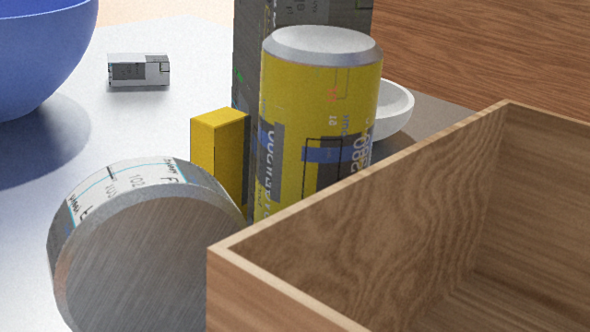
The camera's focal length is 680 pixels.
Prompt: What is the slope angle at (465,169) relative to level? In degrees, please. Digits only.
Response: 90

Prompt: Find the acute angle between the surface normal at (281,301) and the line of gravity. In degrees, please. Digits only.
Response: 90

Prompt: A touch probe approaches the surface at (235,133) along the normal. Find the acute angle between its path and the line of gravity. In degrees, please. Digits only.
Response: 90

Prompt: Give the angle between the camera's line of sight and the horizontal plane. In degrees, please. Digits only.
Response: 26

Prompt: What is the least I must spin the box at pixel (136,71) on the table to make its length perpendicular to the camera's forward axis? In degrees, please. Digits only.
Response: 15

